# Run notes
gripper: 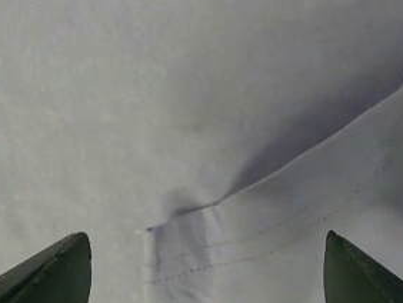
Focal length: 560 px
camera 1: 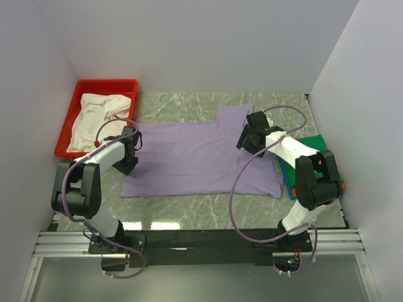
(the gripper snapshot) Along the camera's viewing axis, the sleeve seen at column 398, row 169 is 6.6 in out.
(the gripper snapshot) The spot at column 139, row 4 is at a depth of 7.0 in.
